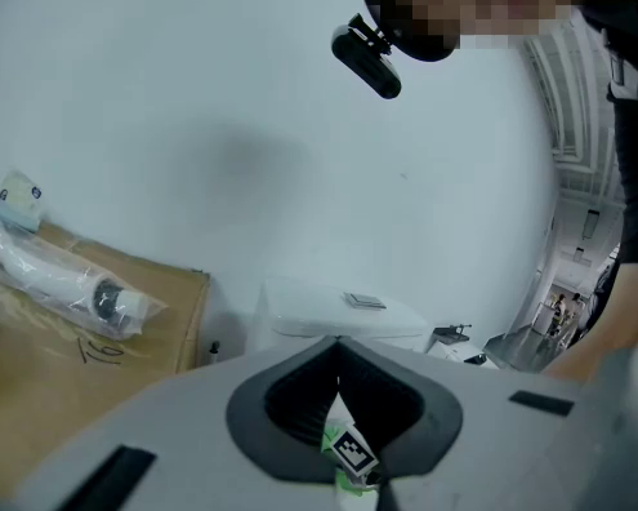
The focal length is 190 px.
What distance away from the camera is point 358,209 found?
18.51 inches

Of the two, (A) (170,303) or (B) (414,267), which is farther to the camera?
(B) (414,267)

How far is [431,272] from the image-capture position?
0.662 meters

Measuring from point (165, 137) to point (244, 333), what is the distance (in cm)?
46.3

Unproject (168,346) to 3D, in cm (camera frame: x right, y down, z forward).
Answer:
(-18.9, 11.6, 20.2)

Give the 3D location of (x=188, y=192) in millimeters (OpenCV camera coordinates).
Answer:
(-252, -117, 328)

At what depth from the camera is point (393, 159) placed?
1.509ft

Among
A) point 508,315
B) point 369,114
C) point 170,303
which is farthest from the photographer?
point 508,315

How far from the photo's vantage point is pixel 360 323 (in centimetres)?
30.7

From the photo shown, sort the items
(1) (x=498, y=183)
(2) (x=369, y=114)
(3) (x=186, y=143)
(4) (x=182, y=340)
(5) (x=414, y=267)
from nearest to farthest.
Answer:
1. (4) (x=182, y=340)
2. (3) (x=186, y=143)
3. (2) (x=369, y=114)
4. (5) (x=414, y=267)
5. (1) (x=498, y=183)

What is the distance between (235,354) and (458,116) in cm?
103.3

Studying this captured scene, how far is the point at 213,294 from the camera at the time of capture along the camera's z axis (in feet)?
1.331

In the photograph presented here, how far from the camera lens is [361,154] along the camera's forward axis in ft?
1.397

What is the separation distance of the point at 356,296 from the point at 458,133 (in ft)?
2.212

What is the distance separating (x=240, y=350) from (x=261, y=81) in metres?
0.624

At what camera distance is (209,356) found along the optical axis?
0.439 m

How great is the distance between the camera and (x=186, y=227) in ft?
1.133

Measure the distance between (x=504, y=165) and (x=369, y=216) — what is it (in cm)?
91.4

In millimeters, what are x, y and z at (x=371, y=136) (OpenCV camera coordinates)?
(128, -295, 419)

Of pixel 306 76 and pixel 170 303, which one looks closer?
pixel 170 303

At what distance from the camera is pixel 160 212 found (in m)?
0.318

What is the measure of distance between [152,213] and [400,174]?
1.943 feet

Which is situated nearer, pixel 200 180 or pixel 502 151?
pixel 200 180
